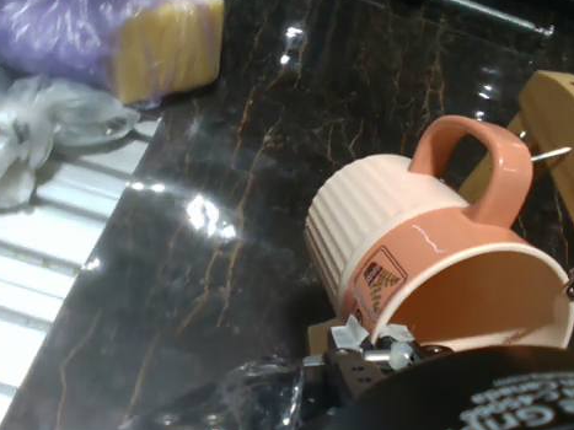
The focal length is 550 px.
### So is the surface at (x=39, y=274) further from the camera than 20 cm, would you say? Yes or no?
yes

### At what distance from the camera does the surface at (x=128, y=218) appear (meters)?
about 0.406 m

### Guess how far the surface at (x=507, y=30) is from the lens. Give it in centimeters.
about 65.7 cm

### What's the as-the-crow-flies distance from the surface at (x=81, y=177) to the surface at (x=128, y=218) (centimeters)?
about 5.1 cm

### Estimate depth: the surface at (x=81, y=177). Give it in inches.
about 16.5 in

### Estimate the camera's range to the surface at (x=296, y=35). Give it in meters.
about 0.571 m

